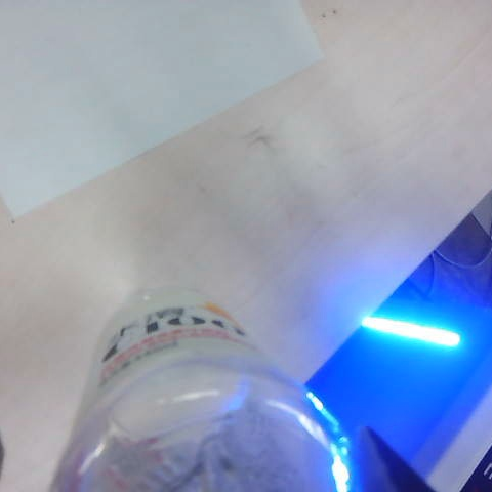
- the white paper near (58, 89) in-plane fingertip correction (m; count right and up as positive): -0.083, 0.030
